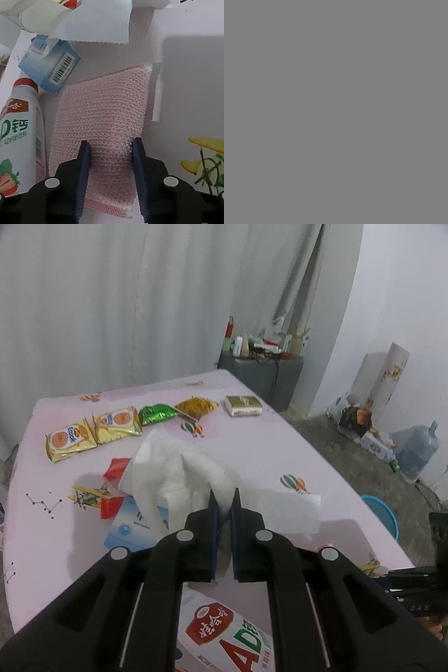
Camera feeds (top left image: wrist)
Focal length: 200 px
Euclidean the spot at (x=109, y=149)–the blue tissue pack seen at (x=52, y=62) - 6.5 inches
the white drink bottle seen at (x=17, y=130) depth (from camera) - 7.7 inches
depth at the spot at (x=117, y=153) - 4.6 inches
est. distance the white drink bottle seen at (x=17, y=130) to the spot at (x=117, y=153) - 5.2 inches
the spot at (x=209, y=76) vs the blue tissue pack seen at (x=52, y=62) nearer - the spot at (x=209, y=76)
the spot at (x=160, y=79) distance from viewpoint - 6.7 inches
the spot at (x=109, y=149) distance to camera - 4.6 inches
